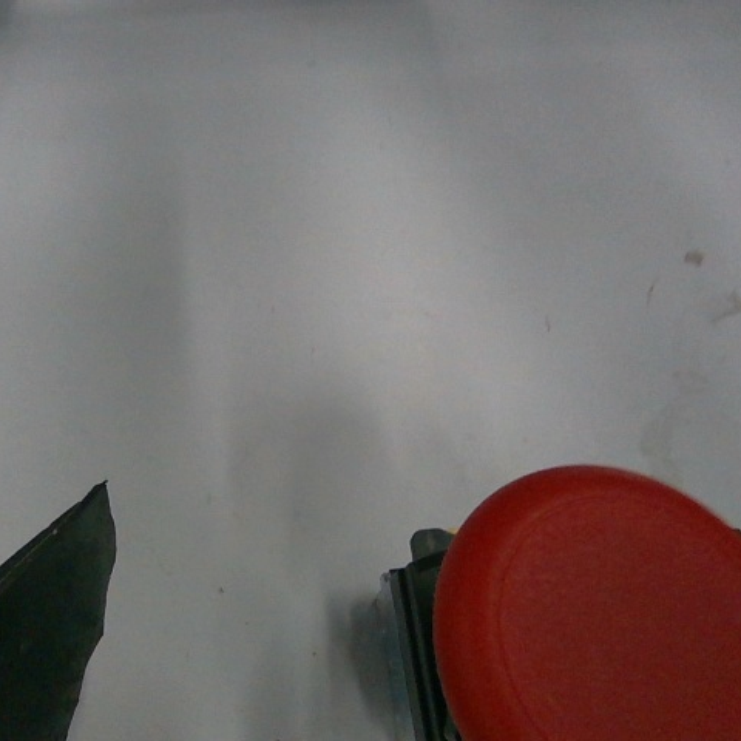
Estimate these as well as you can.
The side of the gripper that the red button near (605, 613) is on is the right.
